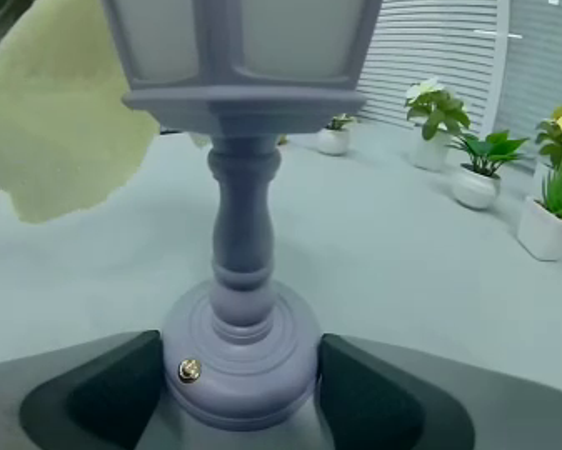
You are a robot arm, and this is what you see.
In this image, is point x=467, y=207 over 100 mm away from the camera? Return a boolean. True
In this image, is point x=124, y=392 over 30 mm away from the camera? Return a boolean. True
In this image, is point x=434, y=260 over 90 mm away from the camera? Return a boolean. True
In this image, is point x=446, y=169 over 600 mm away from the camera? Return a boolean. False
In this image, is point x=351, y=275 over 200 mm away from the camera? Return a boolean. False
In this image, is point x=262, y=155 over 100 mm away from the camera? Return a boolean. False
